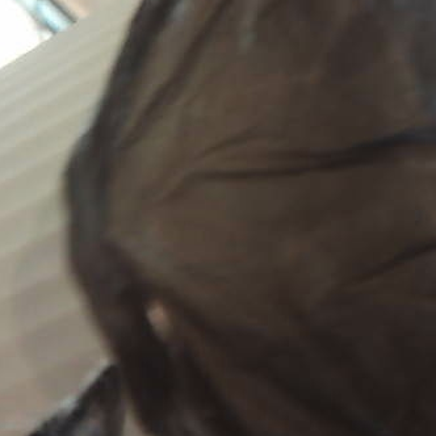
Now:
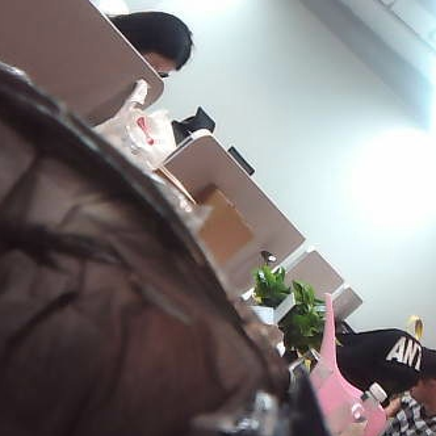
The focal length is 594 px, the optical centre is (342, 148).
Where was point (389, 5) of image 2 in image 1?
out of view
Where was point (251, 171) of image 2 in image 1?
out of view
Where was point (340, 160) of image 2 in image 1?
out of view
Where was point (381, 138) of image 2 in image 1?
out of view
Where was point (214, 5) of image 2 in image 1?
out of view
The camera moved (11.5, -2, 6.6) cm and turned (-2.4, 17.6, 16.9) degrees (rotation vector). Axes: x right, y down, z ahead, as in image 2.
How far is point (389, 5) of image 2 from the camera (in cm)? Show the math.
Match in image 1: out of view, so can't triangulate
Estimated depth ≈ 463.6 cm
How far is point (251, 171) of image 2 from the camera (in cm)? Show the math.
Match in image 1: out of view, so can't triangulate
Estimated depth ≈ 487.9 cm
